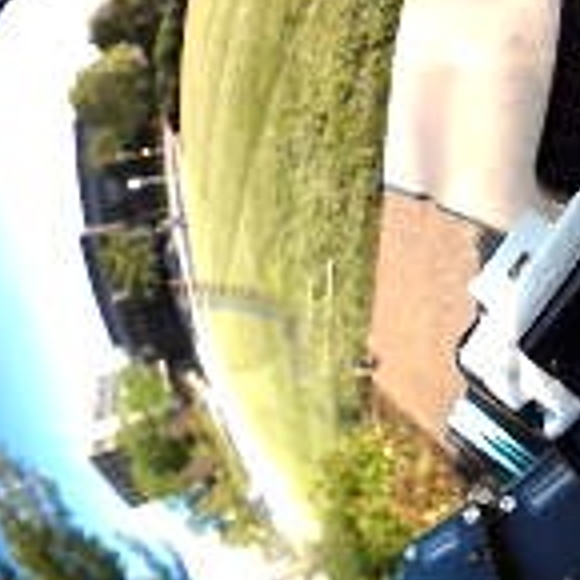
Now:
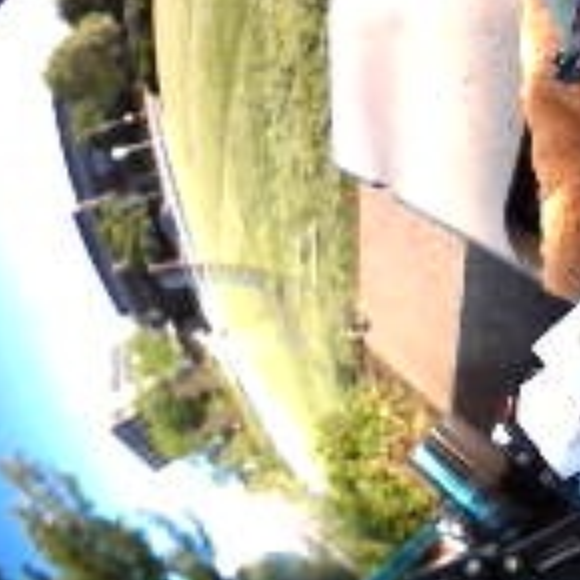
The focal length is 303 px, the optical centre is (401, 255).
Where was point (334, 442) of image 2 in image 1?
[334, 478]
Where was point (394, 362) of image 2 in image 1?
[400, 399]
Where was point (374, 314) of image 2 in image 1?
[383, 350]
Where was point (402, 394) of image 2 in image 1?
[407, 433]
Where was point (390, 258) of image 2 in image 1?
[405, 291]
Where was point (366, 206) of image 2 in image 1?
[386, 242]
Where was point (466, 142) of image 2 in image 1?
[497, 155]
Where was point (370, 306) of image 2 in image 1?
[380, 342]
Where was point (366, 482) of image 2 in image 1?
[366, 519]
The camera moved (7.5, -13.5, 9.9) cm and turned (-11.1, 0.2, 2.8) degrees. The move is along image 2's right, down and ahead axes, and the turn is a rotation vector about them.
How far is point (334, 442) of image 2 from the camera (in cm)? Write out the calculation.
In image 1: (334, 478)
Lens distortion: too large to triangulate
Depth: about 183.4 cm
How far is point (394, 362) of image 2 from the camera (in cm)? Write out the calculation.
In image 1: (400, 399)
Lens distortion: too large to triangulate
Depth: about 193.5 cm
